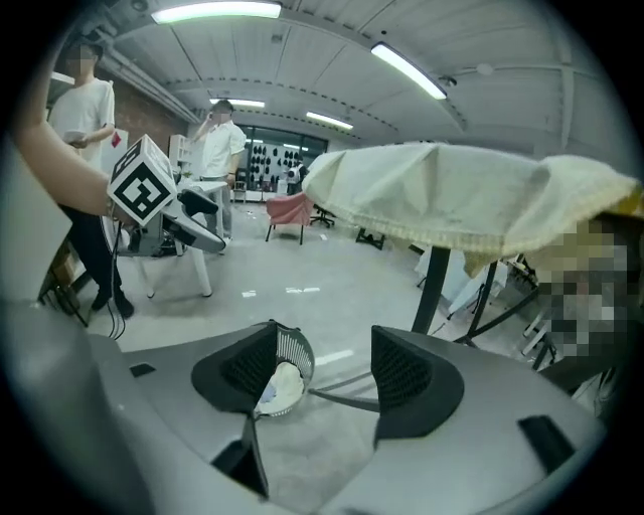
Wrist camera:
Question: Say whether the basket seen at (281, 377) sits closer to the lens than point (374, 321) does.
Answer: Yes

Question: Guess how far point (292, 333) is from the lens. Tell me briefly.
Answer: Relative to the camera, point (292, 333) sits at a depth of 61.0 cm.

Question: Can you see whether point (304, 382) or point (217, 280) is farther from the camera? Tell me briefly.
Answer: From the camera's viewpoint, the farther of point (304, 382) and point (217, 280) is point (217, 280).

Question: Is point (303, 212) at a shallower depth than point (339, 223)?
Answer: Yes

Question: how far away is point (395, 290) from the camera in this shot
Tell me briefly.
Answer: The distance between the lens and point (395, 290) is 153.5 cm.

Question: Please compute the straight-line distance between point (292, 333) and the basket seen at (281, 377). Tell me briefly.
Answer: Point (292, 333) and the basket seen at (281, 377) are 23.2 cm apart.

